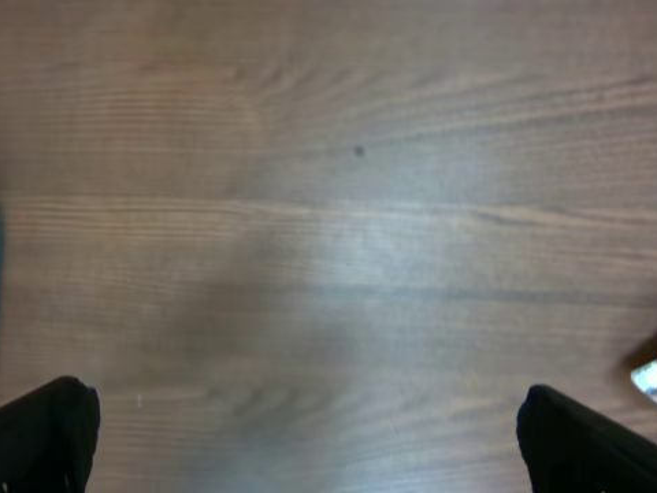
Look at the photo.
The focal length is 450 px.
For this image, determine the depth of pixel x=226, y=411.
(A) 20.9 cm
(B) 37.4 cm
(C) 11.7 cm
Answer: B
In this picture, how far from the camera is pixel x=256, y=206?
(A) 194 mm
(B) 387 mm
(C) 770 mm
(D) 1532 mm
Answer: B
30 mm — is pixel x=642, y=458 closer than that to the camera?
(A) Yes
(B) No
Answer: B
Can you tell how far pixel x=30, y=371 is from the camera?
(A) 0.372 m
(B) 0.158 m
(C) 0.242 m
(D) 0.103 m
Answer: A
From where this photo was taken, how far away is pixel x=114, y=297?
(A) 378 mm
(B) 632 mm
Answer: A
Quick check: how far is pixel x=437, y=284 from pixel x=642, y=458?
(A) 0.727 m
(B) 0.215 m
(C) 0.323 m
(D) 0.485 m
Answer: C
